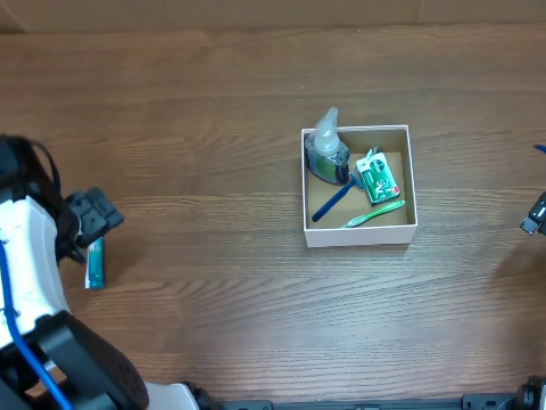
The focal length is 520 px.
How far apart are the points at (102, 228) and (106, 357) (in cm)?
32.3
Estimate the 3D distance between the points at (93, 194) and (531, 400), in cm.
67.9
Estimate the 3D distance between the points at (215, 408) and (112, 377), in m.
0.325
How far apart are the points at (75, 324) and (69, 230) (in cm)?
28.1
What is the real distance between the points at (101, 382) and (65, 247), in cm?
33.5
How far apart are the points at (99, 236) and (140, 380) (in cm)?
31.1
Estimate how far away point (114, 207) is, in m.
0.750
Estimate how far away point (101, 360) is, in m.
0.431
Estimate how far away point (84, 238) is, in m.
0.713
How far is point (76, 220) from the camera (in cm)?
68.1
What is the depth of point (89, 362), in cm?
41.5
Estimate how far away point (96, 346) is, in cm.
43.6
